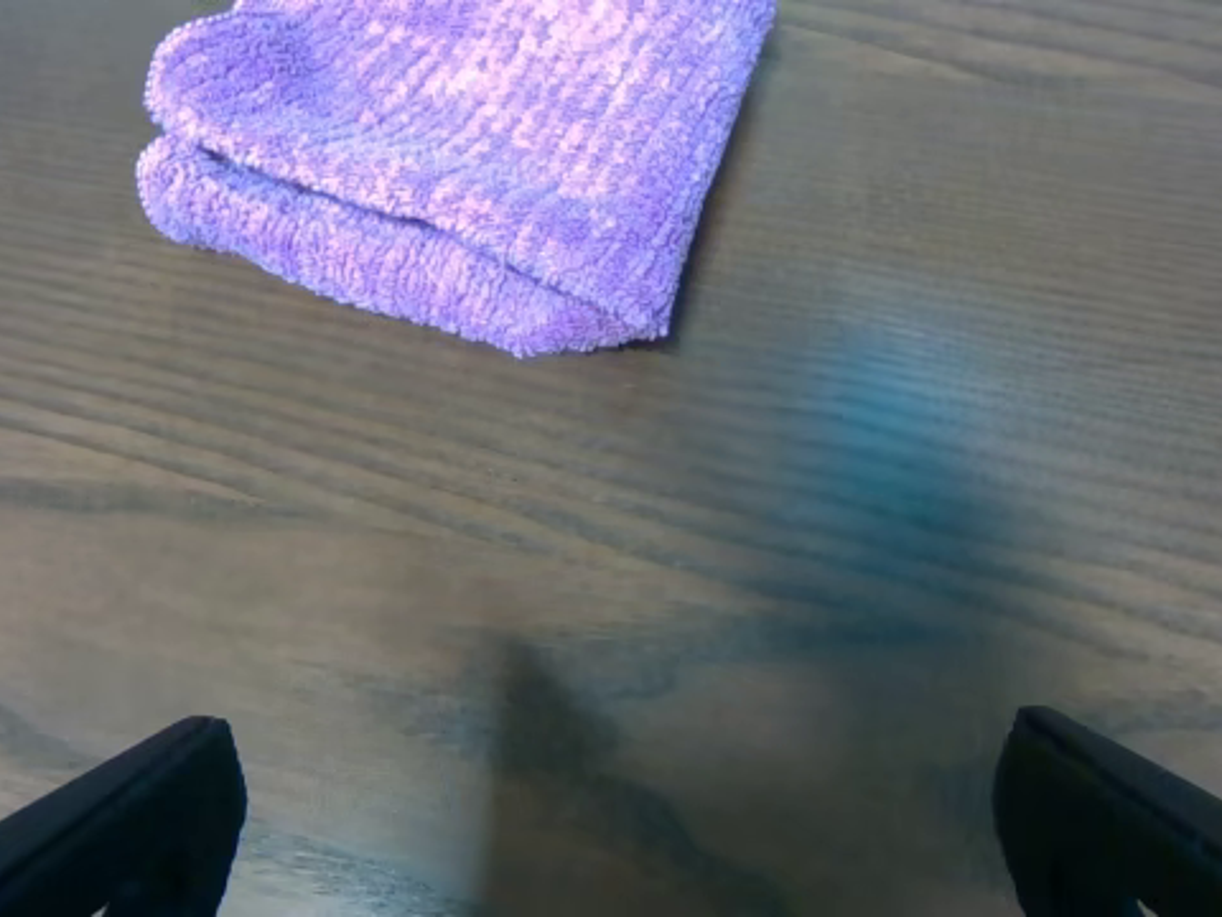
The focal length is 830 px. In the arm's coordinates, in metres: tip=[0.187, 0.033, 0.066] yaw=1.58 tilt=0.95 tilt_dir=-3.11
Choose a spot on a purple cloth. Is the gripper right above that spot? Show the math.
Purple cloth: at (449, 154)
Spot straight below the gripper: (608, 816)
Offset right in the picture ≈ -0.042 m
Offset up in the picture ≈ 0.154 m
Picture right, in the arm's axes = (cos(yaw), sin(yaw)) = (cos(1.58), sin(1.58)) = (-0.009, 1.000)
Picture up, in the arm's axes = (-sin(yaw), cos(yaw)) = (-1.000, -0.009)
Move = offset right × picture right + offset up × picture up = -0.042 × (-0.009, 1.000) + 0.154 × (-1.000, -0.009) = (-0.154, -0.043) m
New position = tip + move = (0.187, 0.033) + (-0.154, -0.043) = (0.033, -0.010) m
Distance to move = √((-0.154)² + (-0.043)²) = 0.160 m
Lined up (within 0.02 m)? 0.160 ≥ 0.02, so no
